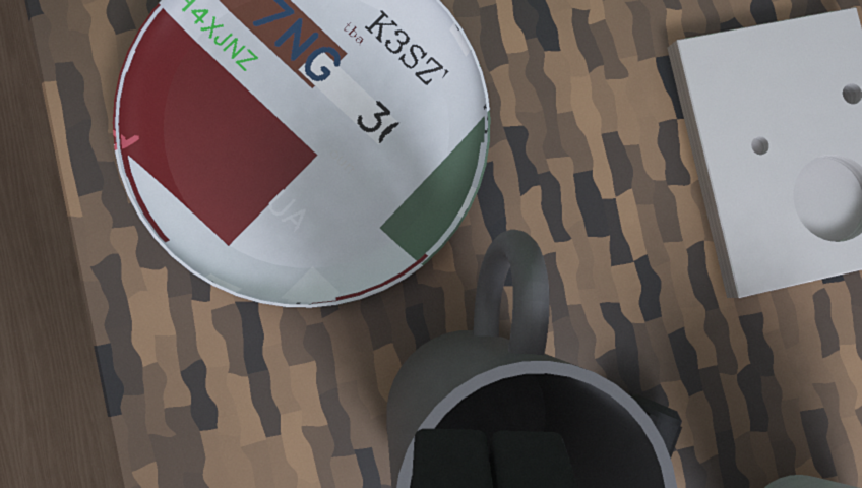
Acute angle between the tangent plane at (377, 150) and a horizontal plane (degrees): 0 deg
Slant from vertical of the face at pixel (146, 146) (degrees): 68 deg
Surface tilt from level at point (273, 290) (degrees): 32 deg
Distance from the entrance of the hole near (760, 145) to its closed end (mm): 5mm
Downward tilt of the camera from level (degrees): 83 deg
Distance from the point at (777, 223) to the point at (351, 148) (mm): 185mm
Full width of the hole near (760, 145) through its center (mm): 8mm
